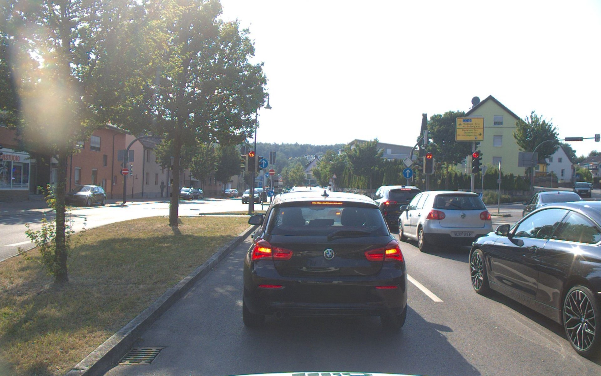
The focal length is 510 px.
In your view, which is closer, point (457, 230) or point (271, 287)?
point (271, 287)

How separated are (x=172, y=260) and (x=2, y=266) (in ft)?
9.14

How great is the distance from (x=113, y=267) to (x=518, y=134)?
59017 millimetres

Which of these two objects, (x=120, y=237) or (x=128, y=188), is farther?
(x=128, y=188)

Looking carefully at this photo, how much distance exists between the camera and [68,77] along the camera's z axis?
6871mm

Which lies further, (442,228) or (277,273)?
(442,228)

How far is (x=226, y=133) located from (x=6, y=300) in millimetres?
11370

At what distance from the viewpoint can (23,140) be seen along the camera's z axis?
31568 millimetres

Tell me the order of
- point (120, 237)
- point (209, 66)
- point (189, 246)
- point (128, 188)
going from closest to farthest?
1. point (189, 246)
2. point (120, 237)
3. point (209, 66)
4. point (128, 188)

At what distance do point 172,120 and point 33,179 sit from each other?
29565mm

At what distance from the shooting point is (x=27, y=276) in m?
7.66

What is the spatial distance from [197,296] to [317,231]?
2.84 m

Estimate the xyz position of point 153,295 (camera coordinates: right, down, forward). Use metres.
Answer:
(-1.94, 1.35, 6.47)

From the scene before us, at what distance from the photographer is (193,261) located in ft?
30.2

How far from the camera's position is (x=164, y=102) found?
1631cm

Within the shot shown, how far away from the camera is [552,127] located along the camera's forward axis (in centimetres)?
5737

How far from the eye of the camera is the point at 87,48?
677cm

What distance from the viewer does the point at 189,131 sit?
15620mm

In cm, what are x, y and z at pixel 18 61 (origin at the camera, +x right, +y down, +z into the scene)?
(-336, -138, 593)

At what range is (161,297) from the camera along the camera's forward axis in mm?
6334

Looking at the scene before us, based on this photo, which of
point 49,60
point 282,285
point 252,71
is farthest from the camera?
point 252,71

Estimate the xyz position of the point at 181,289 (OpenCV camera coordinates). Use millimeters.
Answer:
(-1678, 1353, 6845)

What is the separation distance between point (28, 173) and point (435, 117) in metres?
39.6
